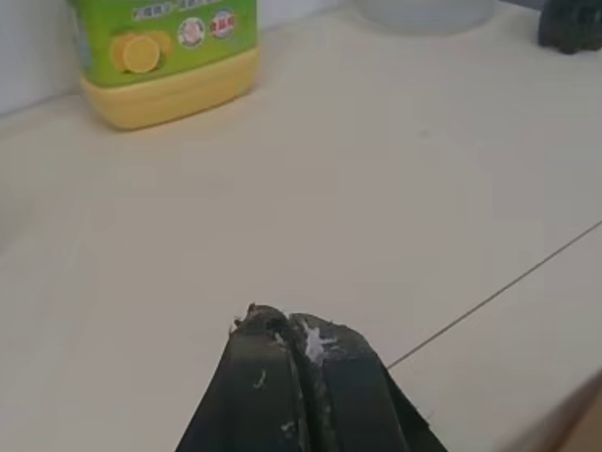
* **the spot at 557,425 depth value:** 273 mm
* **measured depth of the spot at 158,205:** 415 mm
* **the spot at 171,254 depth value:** 374 mm
